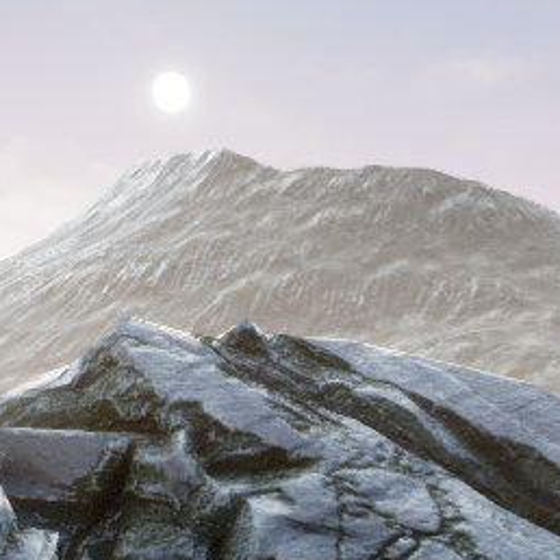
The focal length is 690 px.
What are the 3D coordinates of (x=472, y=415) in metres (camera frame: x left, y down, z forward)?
(-3.94, 2.91, 14.55)

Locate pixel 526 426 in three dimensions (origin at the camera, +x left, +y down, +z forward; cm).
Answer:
(-513, 318, 1479)

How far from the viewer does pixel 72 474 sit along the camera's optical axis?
1223cm

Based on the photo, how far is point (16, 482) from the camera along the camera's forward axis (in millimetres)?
12092

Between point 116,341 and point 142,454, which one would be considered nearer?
point 142,454

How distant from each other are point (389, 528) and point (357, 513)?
54 centimetres

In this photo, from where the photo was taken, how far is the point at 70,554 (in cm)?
1207

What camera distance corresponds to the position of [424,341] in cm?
7199

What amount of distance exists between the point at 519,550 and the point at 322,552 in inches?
128

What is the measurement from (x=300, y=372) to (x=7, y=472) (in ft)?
20.9

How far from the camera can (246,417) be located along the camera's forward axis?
12.6 m

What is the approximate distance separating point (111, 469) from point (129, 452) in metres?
0.45

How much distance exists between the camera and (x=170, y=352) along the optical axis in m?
14.2

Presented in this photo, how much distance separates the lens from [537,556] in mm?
10726

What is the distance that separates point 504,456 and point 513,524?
2759 mm

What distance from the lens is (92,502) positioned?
40.6ft

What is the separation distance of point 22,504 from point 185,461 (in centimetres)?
320

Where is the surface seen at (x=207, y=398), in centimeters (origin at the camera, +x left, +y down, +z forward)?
(142, 233, 1300)

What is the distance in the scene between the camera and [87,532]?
1224 centimetres
